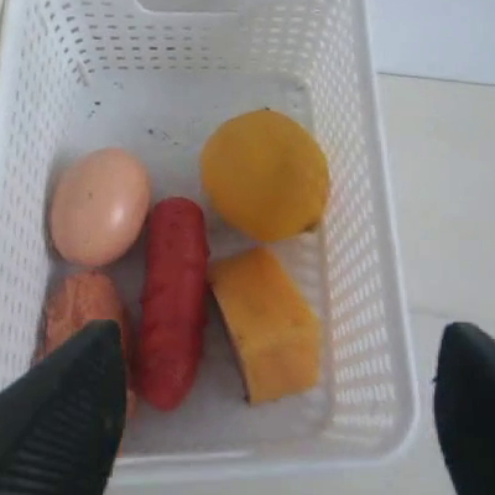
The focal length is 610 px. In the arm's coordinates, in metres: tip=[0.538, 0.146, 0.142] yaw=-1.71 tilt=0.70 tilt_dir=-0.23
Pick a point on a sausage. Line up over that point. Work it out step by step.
Sausage: at (177, 251)
Spot straight below the gripper: (249, 392)
Error right in the picture: about -0.033 m
Error up in the picture: about 0.059 m
Picture right, in the arm's axes = (cos(yaw), sin(yaw)) = (cos(-1.71), sin(-1.71)) = (-0.139, -0.990)
Picture up, in the arm's axes = (-sin(yaw), cos(yaw)) = (0.990, -0.139)
Move = error right * picture right + error up * picture up = -0.033 * (-0.139, -0.990) + 0.059 * (0.990, -0.139) = (0.063, 0.024) m
Target = tip + move = (0.538, 0.146) + (0.063, 0.024) = (0.601, 0.170) m
Length of the move = sqrt(0.063^2 + 0.024^2) = 0.067 m
Already lined up (within 0.02 m)? 0.067 >= 0.02, so no
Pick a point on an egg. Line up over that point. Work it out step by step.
Egg: at (103, 189)
Spot straight below the gripper: (249, 392)
Error right in the picture: about -0.066 m
Error up in the picture: about 0.084 m
Picture right, in the arm's axes = (cos(yaw), sin(yaw)) = (cos(-1.71), sin(-1.71)) = (-0.139, -0.990)
Picture up, in the arm's axes = (-sin(yaw), cos(yaw)) = (0.990, -0.139)
Move = error right * picture right + error up * picture up = -0.066 * (-0.139, -0.990) + 0.084 * (0.990, -0.139) = (0.092, 0.054) m
Target = tip + move = (0.538, 0.146) + (0.092, 0.054) = (0.630, 0.200) m
Length of the move = sqrt(0.092^2 + 0.054^2) = 0.107 m
Already lined up (within 0.02 m)? 0.107 >= 0.02, so no
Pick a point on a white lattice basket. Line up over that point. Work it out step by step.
White lattice basket: at (139, 41)
Spot straight below the gripper: (249, 392)
Error right in the picture: about -0.060 m
Error up in the picture: about 0.170 m
Picture right, in the arm's axes = (cos(yaw), sin(yaw)) = (cos(-1.71), sin(-1.71)) = (-0.139, -0.990)
Picture up, in the arm's axes = (-sin(yaw), cos(yaw)) = (0.990, -0.139)
Move = error right * picture right + error up * picture up = -0.060 * (-0.139, -0.990) + 0.170 * (0.990, -0.139) = (0.177, 0.036) m
Target = tip + move = (0.538, 0.146) + (0.177, 0.036) = (0.715, 0.182) m
Length of the move = sqrt(0.177^2 + 0.036^2) = 0.181 m
Already lined up (within 0.02 m)? 0.181 >= 0.02, so no
